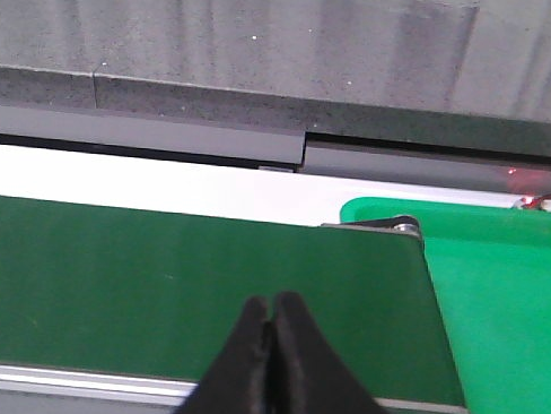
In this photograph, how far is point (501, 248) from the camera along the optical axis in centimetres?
53.1

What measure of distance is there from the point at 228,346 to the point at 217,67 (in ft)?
1.75

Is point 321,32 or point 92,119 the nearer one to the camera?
point 92,119

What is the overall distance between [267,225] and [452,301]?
172mm

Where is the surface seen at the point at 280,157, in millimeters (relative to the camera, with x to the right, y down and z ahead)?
(6, -54, 612)

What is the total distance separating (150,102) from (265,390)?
0.52 metres

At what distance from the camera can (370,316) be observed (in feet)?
1.16

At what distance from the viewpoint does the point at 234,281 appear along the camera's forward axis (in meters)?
0.37

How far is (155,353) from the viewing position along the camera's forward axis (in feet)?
1.04

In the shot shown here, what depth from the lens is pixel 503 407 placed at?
1.265ft

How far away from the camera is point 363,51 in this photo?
67.5 centimetres

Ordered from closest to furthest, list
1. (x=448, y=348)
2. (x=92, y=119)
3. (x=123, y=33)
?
(x=448, y=348), (x=92, y=119), (x=123, y=33)

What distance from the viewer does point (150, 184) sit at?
1.864 ft

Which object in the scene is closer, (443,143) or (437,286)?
(437,286)

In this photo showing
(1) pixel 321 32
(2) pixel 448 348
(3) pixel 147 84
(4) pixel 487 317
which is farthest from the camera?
(1) pixel 321 32

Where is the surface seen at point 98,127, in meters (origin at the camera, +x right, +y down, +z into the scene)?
(-0.191, -0.086, 0.596)

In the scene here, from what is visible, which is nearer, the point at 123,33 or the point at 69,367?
the point at 69,367

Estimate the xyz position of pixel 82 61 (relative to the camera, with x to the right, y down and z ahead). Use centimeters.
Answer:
(-20.0, -15.1, 57.3)

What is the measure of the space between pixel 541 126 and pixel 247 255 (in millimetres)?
349

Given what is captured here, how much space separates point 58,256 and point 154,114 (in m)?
0.24

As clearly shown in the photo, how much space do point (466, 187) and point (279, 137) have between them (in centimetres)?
21.7

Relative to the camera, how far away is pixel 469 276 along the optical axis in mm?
494

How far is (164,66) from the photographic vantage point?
22.97 inches
